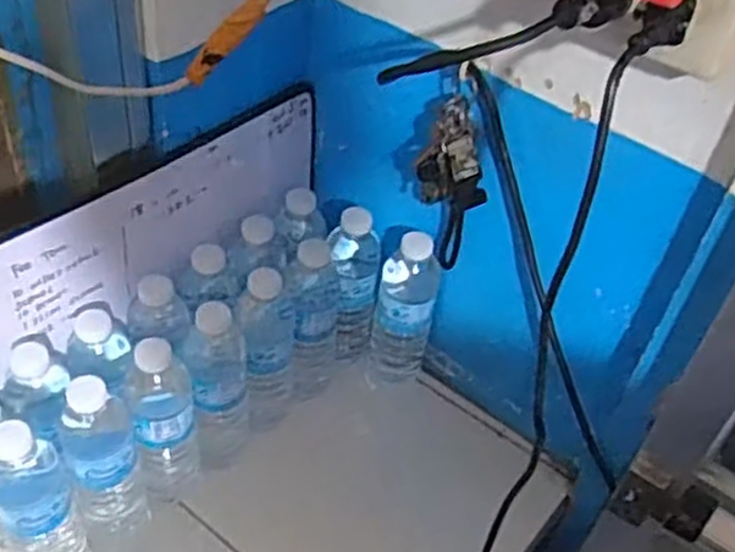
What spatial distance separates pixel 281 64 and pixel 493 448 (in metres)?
0.48

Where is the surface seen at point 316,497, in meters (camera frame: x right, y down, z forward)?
(-0.066, 0.287, 1.069)

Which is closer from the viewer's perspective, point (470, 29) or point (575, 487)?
point (470, 29)

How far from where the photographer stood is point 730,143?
0.60 metres

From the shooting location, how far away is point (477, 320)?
35.86 inches

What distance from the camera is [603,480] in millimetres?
835

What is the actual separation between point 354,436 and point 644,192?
0.51m

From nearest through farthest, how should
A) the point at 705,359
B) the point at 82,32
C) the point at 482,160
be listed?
the point at 82,32
the point at 705,359
the point at 482,160

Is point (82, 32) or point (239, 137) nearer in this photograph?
point (82, 32)

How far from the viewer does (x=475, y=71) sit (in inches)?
28.24

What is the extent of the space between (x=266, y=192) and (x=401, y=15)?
0.743 feet

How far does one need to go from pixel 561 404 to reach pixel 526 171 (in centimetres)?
25.9

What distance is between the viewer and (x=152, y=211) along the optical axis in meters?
0.76

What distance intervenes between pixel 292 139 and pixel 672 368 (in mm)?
430

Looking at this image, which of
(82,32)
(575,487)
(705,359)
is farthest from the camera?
(575,487)

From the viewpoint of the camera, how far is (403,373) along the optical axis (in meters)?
0.96

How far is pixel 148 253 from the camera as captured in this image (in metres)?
0.77

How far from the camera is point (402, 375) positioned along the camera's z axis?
3.159ft

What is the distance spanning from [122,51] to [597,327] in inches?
18.85

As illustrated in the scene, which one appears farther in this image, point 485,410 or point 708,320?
point 485,410

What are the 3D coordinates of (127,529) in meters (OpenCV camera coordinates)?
(-0.234, 0.248, 0.799)

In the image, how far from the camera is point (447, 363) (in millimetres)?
964

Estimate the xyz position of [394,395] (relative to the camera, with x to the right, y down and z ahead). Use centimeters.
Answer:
(3.3, 14.5, 101.3)
